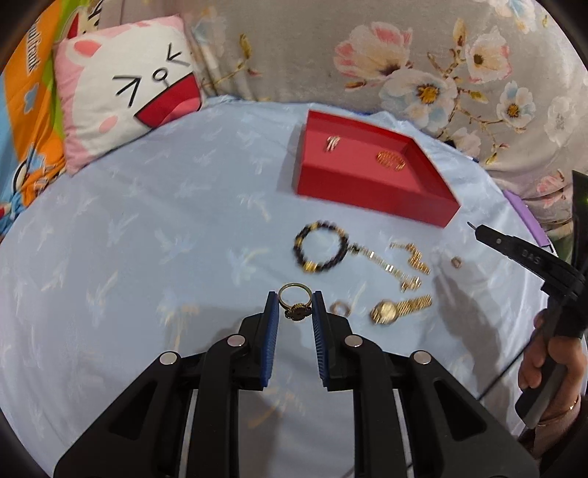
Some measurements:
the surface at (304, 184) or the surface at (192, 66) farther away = surface at (192, 66)
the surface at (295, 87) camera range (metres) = 0.49
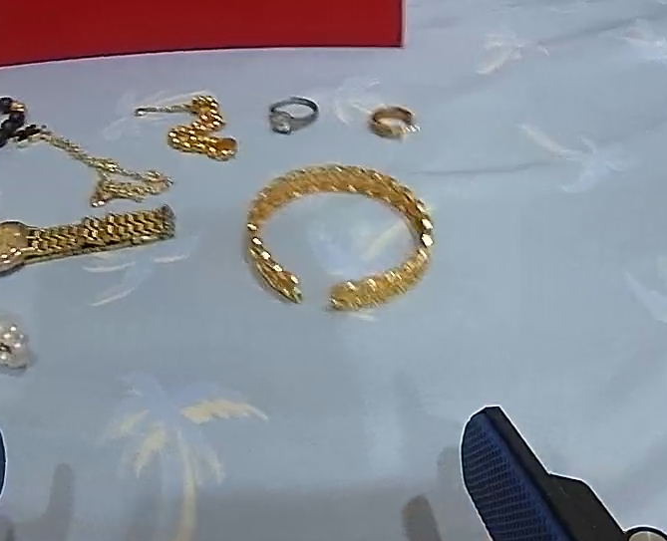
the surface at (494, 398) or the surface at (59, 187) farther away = surface at (59, 187)
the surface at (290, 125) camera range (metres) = 0.25
